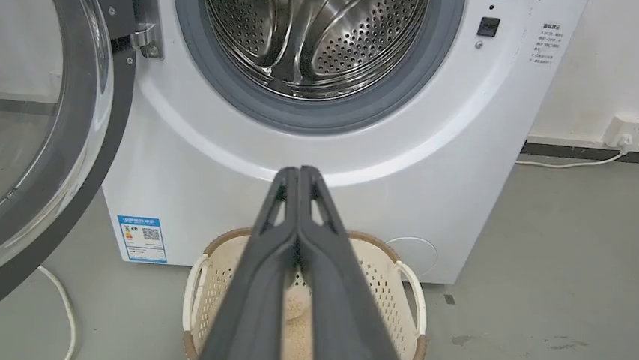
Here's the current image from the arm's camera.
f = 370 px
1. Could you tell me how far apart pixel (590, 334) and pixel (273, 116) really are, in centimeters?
I'd say 69.0 cm.
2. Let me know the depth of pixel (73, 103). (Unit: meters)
0.323 m.
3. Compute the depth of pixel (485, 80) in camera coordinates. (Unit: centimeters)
That's 47.4 cm.
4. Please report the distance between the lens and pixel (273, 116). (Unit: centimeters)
I'd estimate 50.9 cm.
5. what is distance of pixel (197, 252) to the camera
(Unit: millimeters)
I'd say 638 mm.
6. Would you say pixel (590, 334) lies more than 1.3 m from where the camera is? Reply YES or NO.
NO
